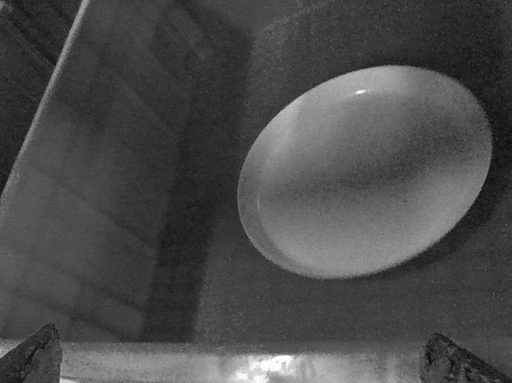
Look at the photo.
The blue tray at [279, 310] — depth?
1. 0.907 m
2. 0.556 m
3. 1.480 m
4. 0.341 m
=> 4.
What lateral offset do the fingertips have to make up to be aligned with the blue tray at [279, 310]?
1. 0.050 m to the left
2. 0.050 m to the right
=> 2.
